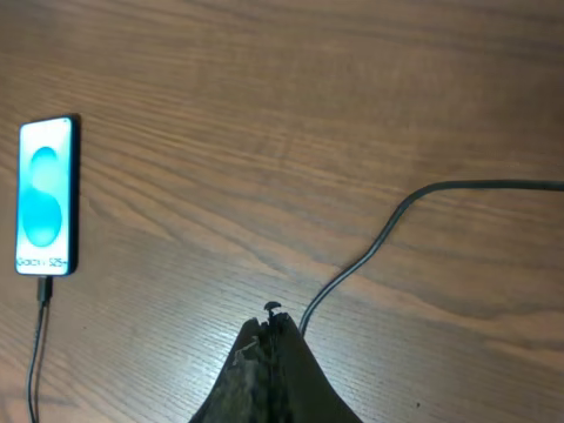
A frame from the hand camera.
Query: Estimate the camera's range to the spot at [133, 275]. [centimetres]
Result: 34.0 centimetres
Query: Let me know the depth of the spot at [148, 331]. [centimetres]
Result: 33.2 centimetres
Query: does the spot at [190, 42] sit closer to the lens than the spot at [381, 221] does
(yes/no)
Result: no
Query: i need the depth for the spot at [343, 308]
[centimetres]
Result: 28.7 centimetres
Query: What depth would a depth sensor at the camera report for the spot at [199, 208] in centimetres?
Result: 32.5 centimetres
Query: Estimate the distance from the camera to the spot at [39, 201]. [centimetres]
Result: 36.6 centimetres
